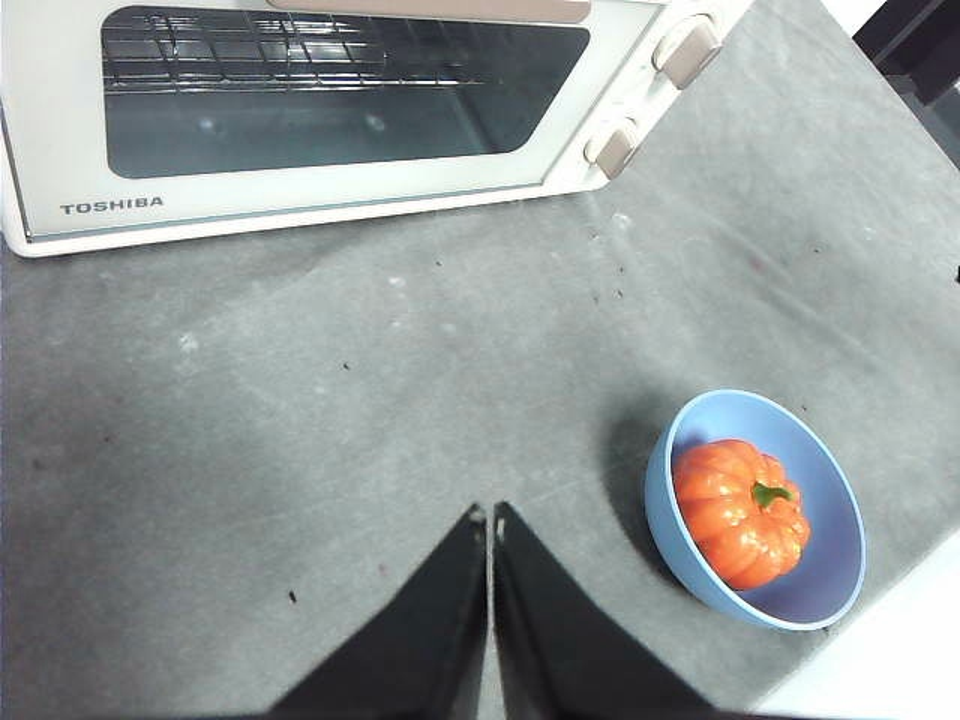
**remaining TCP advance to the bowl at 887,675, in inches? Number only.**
9

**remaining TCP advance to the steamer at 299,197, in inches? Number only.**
10

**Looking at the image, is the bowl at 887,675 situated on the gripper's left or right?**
right

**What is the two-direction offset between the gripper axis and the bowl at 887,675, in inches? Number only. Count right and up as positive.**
[10, -10]

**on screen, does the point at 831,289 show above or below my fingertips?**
above

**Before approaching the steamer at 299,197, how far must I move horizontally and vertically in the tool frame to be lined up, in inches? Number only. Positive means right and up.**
[-4, 1]

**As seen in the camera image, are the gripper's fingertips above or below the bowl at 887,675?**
above

